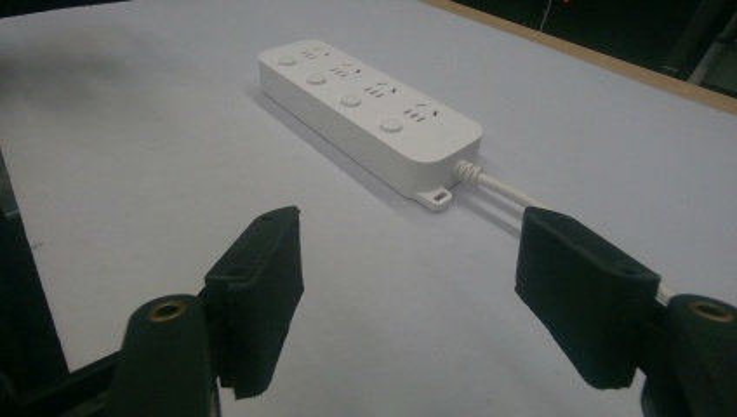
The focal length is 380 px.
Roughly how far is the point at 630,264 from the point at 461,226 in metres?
0.161

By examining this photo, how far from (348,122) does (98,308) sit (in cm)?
17.5

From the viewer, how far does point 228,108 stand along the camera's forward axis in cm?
31.7

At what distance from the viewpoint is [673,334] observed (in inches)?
2.40

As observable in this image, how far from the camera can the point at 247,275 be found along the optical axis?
6.9 cm

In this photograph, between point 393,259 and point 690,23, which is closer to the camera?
point 393,259

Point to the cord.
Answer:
(511, 191)

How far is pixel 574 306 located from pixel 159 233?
0.212 m

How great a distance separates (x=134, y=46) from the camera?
398 millimetres

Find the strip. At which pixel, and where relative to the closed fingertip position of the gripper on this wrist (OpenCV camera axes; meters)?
(365, 108), offset (-0.010, -0.076, 0.152)

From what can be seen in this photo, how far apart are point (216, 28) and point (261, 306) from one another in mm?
468

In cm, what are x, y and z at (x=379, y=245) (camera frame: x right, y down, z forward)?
(0.7, 2.2, 21.7)

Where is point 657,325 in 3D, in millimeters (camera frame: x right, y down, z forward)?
(51, 21, 66)

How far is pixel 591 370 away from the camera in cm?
7.4

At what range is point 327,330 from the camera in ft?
0.582

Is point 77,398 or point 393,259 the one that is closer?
point 77,398

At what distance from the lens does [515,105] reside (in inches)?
13.49

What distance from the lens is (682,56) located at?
1.353 m

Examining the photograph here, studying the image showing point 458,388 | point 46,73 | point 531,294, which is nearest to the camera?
point 531,294
